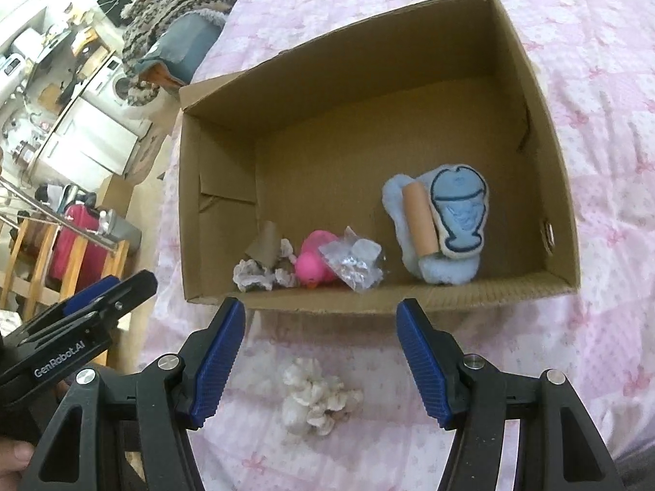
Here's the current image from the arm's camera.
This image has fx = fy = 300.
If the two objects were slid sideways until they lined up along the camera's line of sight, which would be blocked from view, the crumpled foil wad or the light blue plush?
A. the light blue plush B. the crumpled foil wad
B
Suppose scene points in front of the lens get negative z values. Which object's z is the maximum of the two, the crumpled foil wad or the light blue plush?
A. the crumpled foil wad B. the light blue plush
B
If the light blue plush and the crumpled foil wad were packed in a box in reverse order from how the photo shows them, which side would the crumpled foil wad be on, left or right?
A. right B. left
A
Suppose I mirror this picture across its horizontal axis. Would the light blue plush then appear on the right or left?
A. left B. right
B
